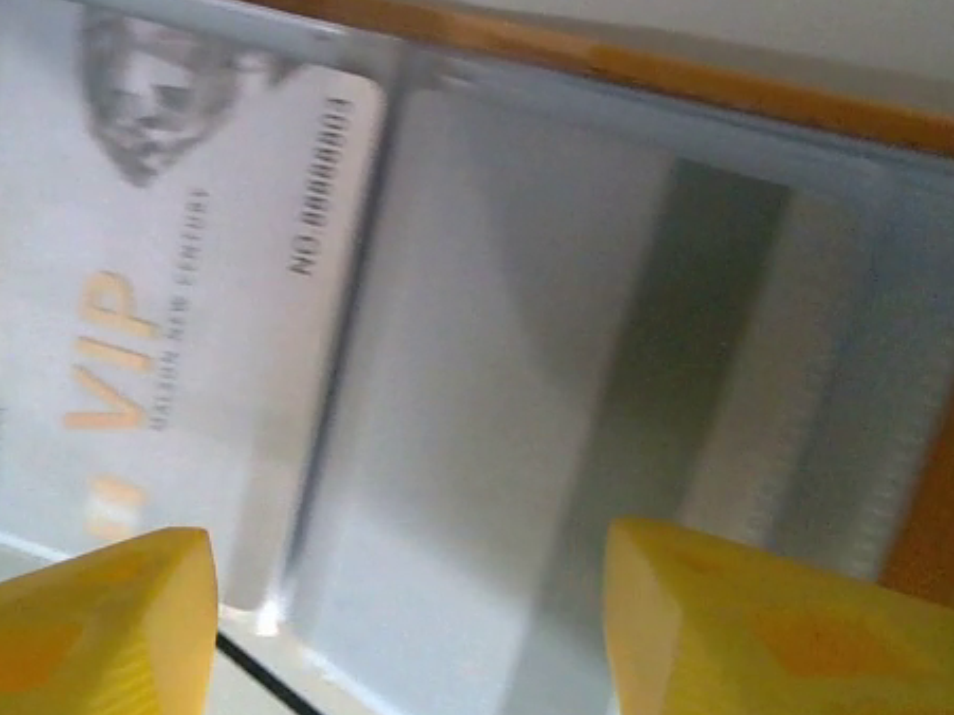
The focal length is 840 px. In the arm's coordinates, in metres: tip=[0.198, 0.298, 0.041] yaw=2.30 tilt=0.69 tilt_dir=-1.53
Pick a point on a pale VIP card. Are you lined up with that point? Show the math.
Pale VIP card: pixel (159, 182)
Going straight down, the gripper lands at: (481, 517)
Gap right in the image ≈ -0.041 m
Gap up in the image ≈ 0.045 m
Image right, in the arm's axes = (cos(yaw), sin(yaw)) = (cos(2.30), sin(2.30)) = (-0.666, 0.746)
Image up, in the arm's axes = (-sin(yaw), cos(yaw)) = (-0.746, -0.666)
Move = gap right * image right + gap up * image up = -0.041 * (-0.666, 0.746) + 0.045 * (-0.746, -0.666) = (-0.006, -0.061) m
Target = tip + move = (0.198, 0.298) + (-0.006, -0.061) = (0.192, 0.237) m
Distance to move = sqrt((-0.006)^2 + (-0.061)^2) = 0.061 m
Lined up (within 0.02 m)? 0.061 >= 0.02, so no
